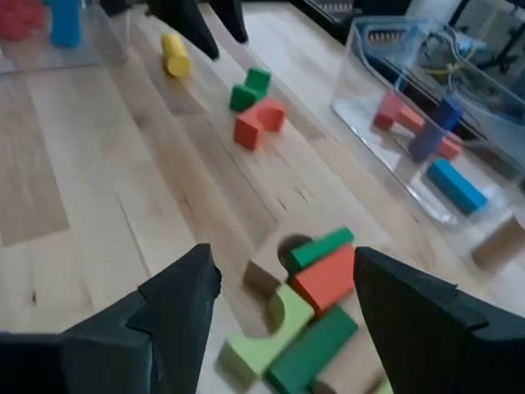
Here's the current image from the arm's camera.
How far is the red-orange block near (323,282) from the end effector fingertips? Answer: Distance is 16.4 cm.
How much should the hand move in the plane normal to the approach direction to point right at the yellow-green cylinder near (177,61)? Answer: Go 10.7 cm left and 5.8 cm up.
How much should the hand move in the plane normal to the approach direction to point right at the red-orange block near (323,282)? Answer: Move 3.8 cm right and 9.5 cm down.
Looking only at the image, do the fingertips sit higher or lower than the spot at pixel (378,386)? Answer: The fingertips are higher in the image.
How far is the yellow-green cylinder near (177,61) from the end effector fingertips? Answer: Distance is 38.9 cm.
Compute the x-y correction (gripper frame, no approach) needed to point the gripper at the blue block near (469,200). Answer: You'd move 21.9 cm right and 8.2 cm down.
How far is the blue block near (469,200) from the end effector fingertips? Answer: Distance is 35.0 cm.
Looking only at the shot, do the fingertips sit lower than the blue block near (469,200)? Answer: Yes.
